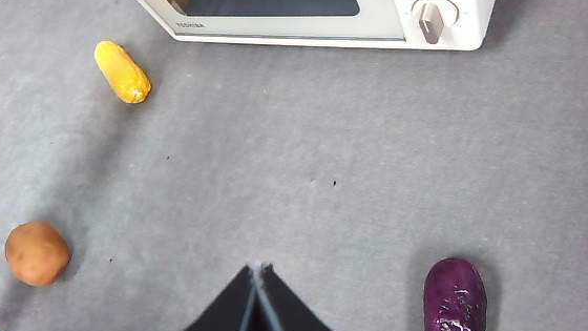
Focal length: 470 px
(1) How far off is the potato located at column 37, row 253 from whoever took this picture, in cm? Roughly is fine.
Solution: 54 cm
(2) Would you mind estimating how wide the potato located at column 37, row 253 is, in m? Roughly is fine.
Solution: 0.08 m
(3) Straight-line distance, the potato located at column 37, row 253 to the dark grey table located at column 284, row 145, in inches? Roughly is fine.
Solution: 12 in
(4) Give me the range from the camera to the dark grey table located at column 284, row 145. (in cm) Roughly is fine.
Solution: 51 cm
